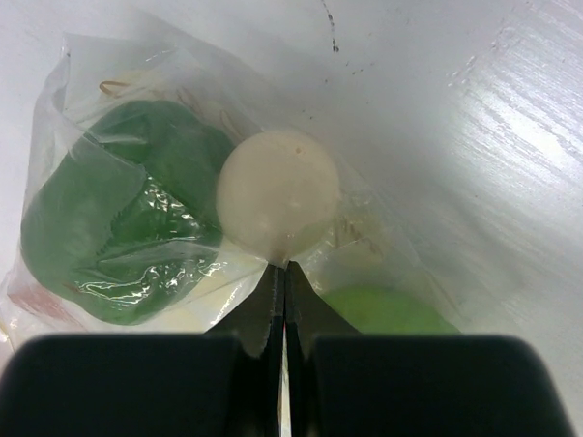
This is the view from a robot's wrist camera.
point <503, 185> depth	145 mm.
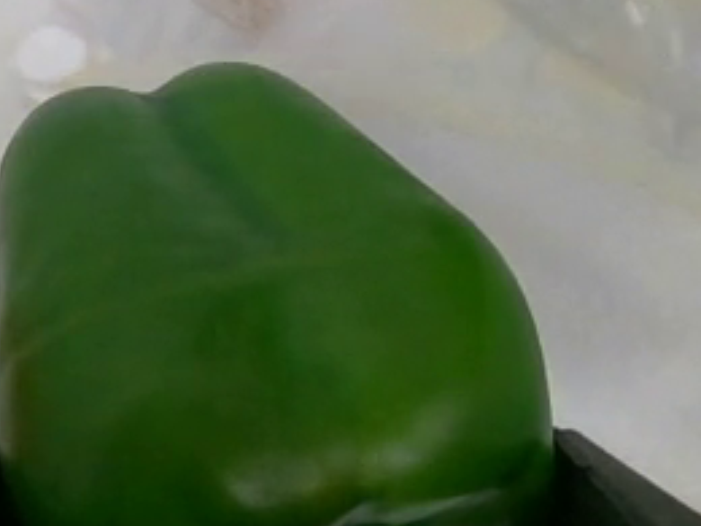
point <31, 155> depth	153 mm.
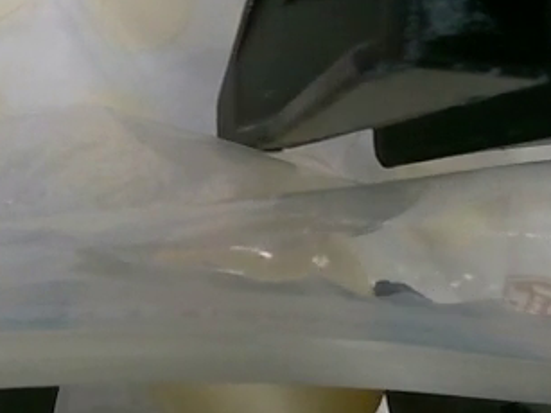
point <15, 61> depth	173 mm.
